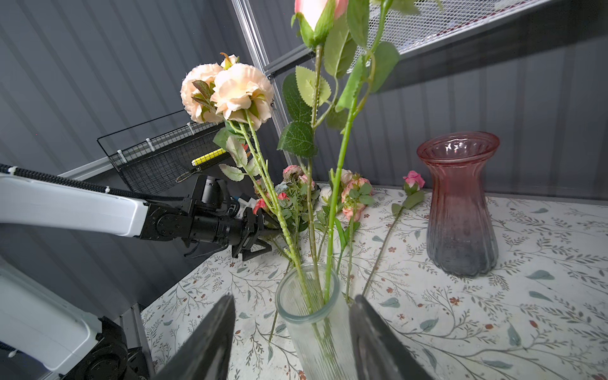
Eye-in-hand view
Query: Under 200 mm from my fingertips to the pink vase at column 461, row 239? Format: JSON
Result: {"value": false}
